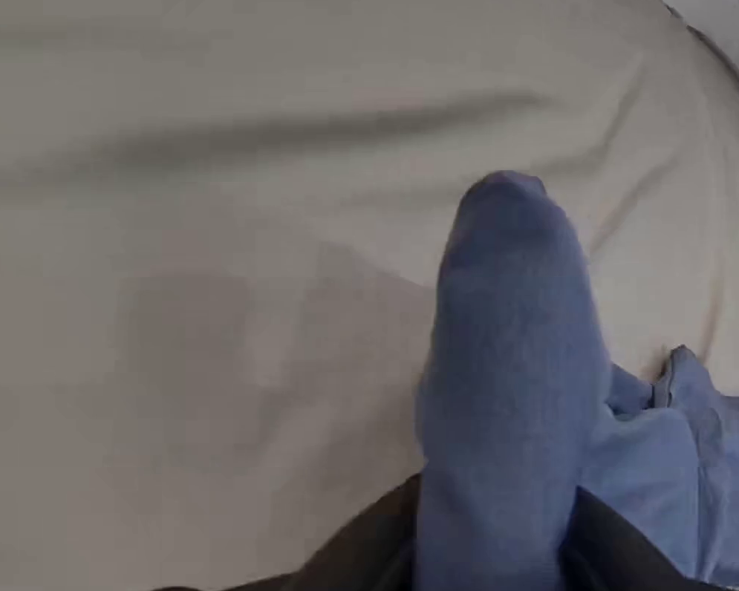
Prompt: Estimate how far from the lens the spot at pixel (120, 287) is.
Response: 16.3 cm

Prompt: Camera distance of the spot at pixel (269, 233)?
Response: 19.2 cm

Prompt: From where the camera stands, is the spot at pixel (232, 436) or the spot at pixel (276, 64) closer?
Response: the spot at pixel (232, 436)

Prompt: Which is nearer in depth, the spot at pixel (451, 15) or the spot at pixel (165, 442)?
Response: the spot at pixel (165, 442)

